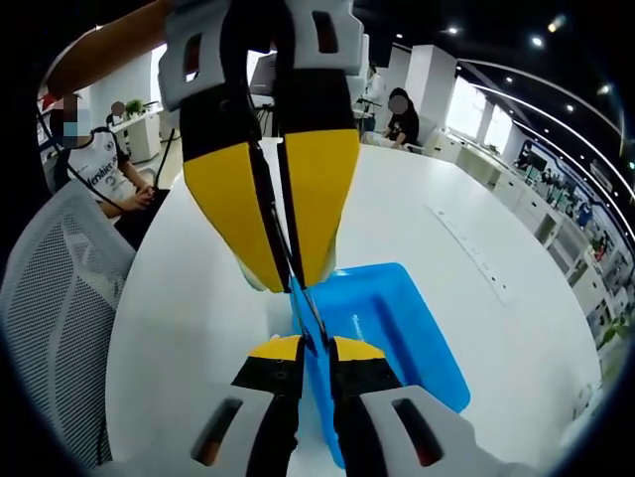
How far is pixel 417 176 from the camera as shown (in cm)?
59.3

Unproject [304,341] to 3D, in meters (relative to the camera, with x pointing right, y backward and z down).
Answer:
(-0.008, -0.098, 0.050)

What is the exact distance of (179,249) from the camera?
248 mm

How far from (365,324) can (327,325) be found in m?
0.041

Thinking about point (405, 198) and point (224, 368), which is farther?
point (405, 198)

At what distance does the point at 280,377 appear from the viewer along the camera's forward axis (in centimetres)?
6.7

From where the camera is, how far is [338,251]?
0.291 metres

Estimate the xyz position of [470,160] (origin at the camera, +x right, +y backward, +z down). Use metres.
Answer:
(2.096, -2.194, -1.141)

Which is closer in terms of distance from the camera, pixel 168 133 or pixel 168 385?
pixel 168 385

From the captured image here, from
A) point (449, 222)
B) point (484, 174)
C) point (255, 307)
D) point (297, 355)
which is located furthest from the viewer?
point (484, 174)

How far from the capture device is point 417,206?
0.435 metres

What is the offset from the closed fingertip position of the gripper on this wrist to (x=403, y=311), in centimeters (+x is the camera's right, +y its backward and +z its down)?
(8.4, -7.5, 1.0)

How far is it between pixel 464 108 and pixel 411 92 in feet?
4.998

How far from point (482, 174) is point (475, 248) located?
2879 millimetres

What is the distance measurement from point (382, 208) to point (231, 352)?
357 millimetres

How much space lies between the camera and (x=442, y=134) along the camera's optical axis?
2.585 m

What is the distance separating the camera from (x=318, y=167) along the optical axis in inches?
2.15

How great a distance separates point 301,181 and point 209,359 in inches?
7.47

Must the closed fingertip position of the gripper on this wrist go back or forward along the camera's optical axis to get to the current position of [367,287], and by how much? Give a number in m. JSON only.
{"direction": "forward", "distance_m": 0.097}

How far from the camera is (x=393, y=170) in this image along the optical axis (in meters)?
0.589

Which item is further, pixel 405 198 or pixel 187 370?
pixel 405 198

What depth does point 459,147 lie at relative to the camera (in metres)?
2.207

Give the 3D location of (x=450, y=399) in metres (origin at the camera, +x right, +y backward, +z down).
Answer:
(0.115, -0.117, 0.137)

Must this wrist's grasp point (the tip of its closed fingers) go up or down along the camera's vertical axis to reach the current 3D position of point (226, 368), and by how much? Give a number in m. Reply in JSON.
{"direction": "down", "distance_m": 0.053}

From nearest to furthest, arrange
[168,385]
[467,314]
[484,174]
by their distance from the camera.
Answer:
[168,385] < [467,314] < [484,174]

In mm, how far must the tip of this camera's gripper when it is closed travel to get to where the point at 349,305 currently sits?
104

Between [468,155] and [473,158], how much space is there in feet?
0.279
